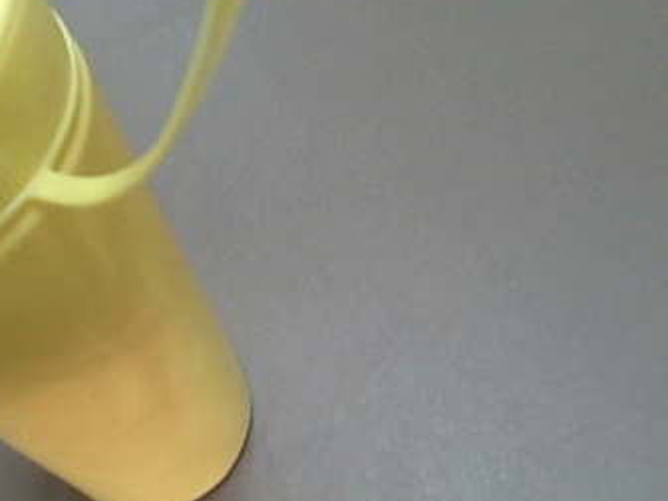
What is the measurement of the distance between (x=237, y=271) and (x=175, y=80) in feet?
0.300

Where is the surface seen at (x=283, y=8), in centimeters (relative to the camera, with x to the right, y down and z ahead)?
(-2.1, -9.6, 31.5)

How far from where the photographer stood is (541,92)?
28.1 cm

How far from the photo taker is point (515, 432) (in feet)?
0.730

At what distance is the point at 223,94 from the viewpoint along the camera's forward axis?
0.296 metres

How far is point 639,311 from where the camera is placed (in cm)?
23.7

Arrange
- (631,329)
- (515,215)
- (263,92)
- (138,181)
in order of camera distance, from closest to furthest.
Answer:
(138,181) < (631,329) < (515,215) < (263,92)

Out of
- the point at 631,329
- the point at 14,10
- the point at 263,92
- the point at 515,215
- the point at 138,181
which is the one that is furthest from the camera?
the point at 263,92

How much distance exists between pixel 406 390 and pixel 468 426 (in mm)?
20

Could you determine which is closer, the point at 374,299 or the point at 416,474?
the point at 416,474

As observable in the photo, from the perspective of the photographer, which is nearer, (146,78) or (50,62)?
(50,62)

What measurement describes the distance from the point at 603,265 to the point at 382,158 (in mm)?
80

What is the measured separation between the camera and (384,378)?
9.21 inches

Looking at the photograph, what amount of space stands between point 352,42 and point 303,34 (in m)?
0.020

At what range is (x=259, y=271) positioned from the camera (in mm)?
257

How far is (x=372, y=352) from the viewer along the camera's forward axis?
239 mm

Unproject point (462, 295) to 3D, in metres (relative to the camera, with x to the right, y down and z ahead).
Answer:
(0.039, 0.014, 0.245)

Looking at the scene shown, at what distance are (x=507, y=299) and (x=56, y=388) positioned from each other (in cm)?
15.0

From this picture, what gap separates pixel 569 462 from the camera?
0.217m

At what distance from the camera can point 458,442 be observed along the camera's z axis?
0.730 ft

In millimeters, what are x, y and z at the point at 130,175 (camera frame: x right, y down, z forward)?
(-34, -12, 126)

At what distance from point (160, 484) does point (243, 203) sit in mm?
109

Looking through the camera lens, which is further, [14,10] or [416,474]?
[416,474]
